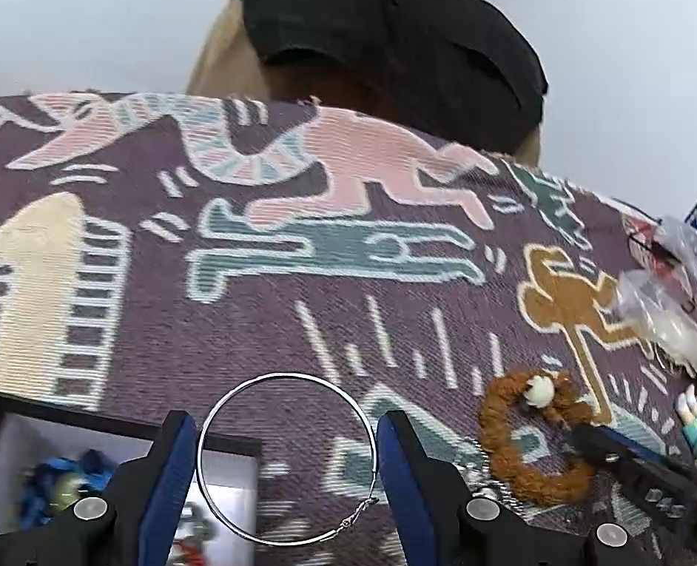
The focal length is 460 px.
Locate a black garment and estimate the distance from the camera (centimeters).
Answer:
(392, 24), 55.3 centimeters

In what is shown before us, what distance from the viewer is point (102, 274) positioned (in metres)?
0.245

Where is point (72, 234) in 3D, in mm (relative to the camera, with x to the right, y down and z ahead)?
(-179, -34, 257)

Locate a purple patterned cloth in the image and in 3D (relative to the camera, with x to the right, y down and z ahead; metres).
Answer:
(206, 307), at (-0.082, 0.014, 0.255)

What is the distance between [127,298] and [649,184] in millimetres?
1088

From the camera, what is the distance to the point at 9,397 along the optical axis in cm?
12.9

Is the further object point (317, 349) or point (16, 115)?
point (16, 115)

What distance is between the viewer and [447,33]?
1.866ft

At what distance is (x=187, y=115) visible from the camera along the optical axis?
1.197ft

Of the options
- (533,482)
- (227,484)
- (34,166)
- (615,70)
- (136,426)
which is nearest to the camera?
(136,426)

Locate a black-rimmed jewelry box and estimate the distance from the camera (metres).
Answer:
[13,454], 0.128 metres

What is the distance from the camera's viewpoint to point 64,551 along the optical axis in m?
0.056

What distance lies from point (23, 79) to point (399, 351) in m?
1.755

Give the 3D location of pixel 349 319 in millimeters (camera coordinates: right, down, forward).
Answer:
(1, 23, 284)

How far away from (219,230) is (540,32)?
4.489 feet

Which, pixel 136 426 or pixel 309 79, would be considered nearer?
pixel 136 426

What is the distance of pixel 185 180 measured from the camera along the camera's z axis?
32.7cm

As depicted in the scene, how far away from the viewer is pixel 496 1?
54.10 inches

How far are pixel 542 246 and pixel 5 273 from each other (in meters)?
0.449

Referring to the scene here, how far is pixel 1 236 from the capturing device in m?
0.236

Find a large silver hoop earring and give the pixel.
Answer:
(281, 376)
